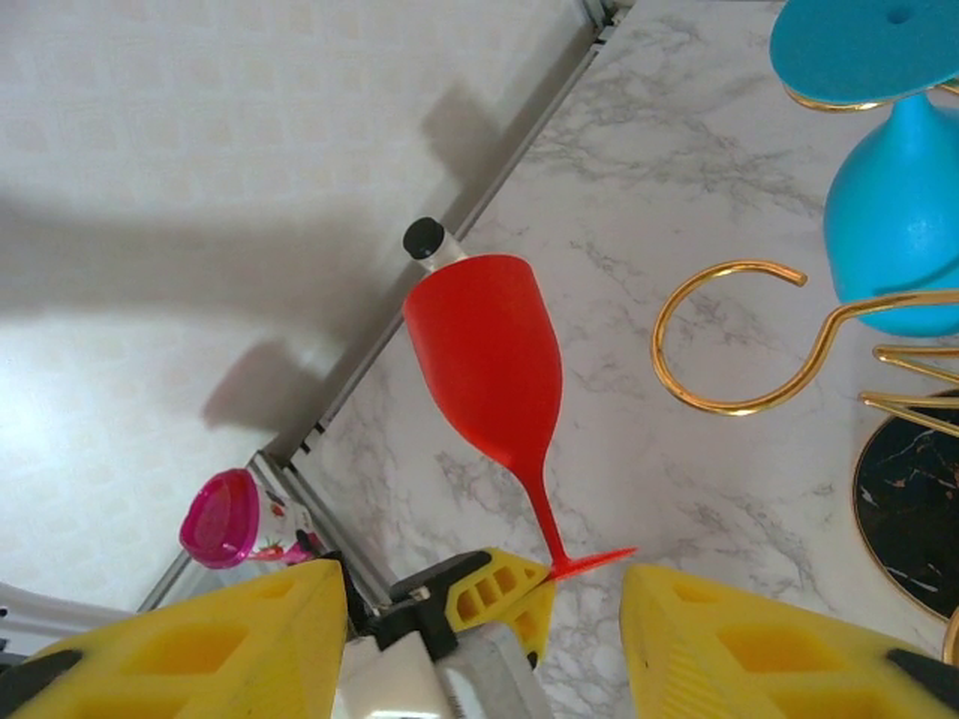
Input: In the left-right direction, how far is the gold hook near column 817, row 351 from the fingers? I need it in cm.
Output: right: 9.2cm
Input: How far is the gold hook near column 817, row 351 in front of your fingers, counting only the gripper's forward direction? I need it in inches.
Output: 3.2in
